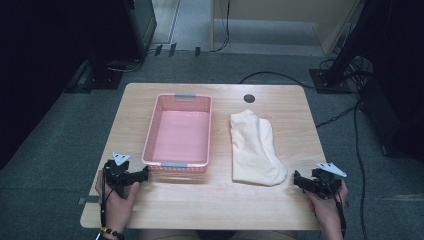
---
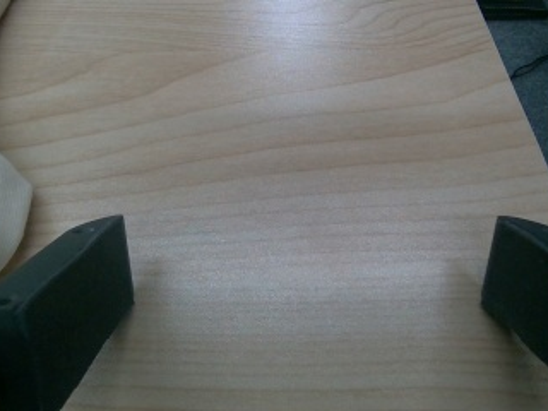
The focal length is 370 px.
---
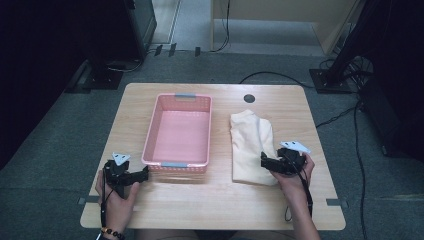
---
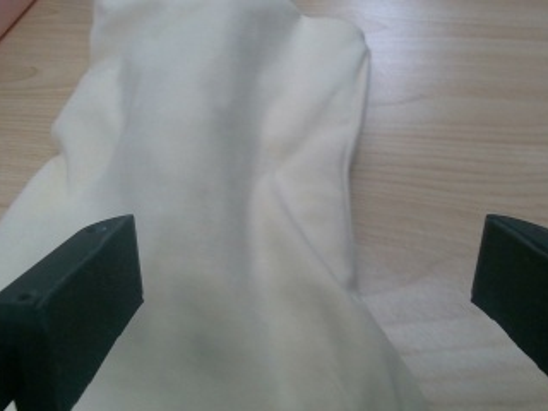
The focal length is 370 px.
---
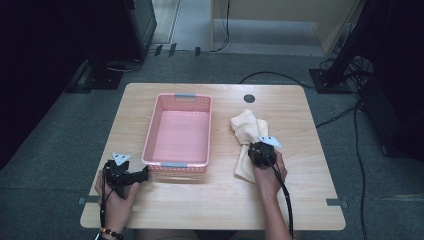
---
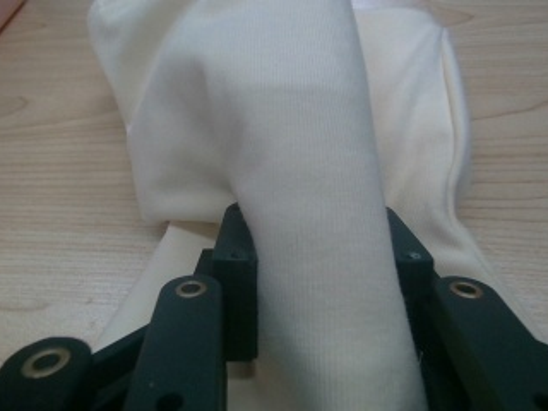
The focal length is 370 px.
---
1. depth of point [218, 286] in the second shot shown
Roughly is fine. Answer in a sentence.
The camera is 104 mm from point [218, 286] in the second shot shown.
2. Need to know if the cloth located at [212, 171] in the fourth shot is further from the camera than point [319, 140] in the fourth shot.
no
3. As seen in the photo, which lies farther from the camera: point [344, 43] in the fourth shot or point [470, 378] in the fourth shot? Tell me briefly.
Point [344, 43] in the fourth shot, I'd say.
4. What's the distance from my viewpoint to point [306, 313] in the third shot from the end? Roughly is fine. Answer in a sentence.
The depth is 125 mm.
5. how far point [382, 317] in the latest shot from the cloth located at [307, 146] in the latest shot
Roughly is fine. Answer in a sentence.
The distance is about 36 mm.
